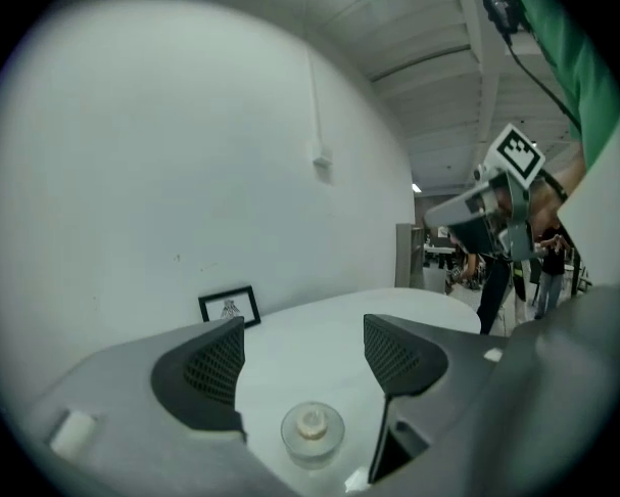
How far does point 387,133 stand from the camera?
1.268 metres

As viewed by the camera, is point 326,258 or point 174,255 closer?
point 174,255

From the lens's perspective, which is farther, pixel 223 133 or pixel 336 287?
pixel 336 287

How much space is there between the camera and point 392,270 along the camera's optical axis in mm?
1306

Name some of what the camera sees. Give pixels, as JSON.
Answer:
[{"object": "bottle", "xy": [313, 432]}]

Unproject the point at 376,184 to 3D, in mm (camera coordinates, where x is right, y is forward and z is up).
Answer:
(482, 1016, 462)

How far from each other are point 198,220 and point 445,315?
0.762 meters

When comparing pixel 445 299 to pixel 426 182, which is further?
pixel 426 182

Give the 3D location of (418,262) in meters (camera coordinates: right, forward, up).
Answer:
(1.292, 1.622, -0.171)

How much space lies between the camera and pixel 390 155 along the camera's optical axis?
4.190ft

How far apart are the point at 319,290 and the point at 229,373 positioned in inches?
23.74

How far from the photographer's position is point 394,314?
0.432 metres

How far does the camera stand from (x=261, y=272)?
1.542ft

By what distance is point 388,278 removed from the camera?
1.240 m

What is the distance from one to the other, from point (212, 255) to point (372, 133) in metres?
1.356

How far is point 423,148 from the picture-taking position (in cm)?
234.7

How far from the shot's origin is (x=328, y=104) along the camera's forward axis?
644 millimetres

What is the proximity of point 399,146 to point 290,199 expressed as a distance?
6.316ft
